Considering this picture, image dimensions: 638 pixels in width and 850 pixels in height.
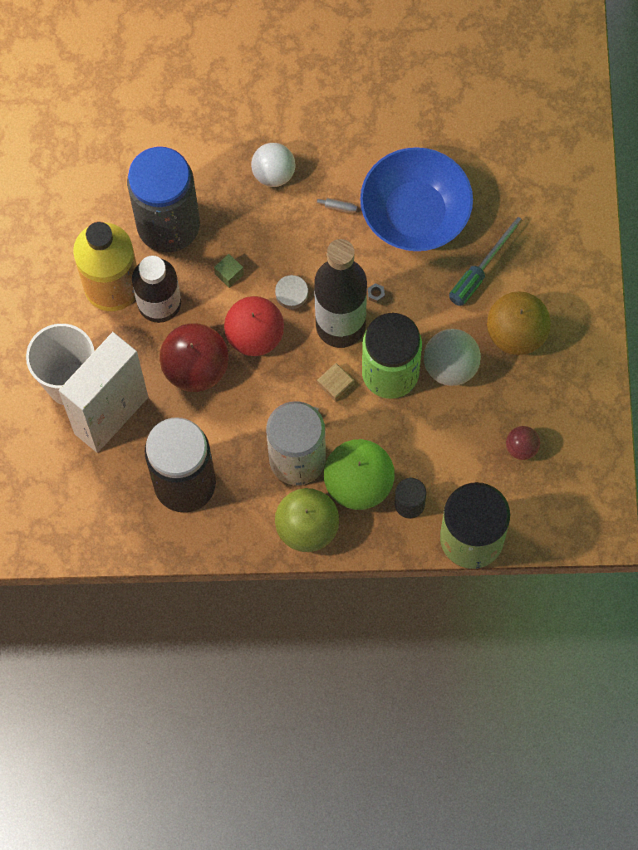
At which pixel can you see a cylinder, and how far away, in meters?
(410, 498), 2.624 meters

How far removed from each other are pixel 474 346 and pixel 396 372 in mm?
114

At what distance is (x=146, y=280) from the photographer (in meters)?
2.647

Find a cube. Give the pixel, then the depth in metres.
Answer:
[228, 271], 2.738 metres

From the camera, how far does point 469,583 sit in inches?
129.49

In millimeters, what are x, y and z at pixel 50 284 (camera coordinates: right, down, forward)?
(-323, -169, 2761)

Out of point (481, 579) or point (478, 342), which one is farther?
point (481, 579)

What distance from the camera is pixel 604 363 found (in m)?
2.724

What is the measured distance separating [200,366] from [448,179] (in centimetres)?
39.2

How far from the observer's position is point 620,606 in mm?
3277

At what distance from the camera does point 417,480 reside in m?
2.631

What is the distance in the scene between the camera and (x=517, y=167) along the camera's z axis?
280.2 cm

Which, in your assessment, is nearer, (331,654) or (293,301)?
(293,301)

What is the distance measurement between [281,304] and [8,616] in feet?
2.581

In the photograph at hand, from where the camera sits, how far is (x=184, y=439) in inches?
100.08

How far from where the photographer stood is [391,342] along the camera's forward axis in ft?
8.542

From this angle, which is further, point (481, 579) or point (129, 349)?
point (481, 579)

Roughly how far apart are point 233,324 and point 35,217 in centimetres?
29.7

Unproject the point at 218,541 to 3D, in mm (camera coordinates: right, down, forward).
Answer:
(-116, 135, 2662)
